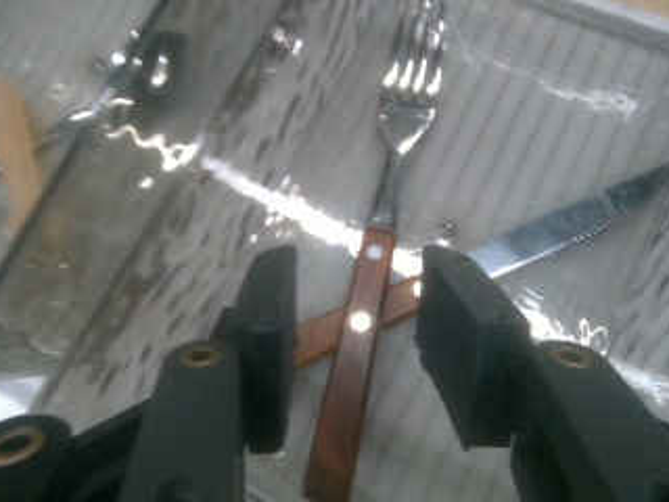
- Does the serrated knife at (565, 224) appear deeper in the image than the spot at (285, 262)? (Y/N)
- Y
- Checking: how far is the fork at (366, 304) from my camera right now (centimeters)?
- about 17.2 cm
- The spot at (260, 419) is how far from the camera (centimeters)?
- about 7.6 cm
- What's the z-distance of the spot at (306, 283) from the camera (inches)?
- about 7.6 in
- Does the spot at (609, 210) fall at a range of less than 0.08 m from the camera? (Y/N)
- N
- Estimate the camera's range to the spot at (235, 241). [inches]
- about 7.6 in
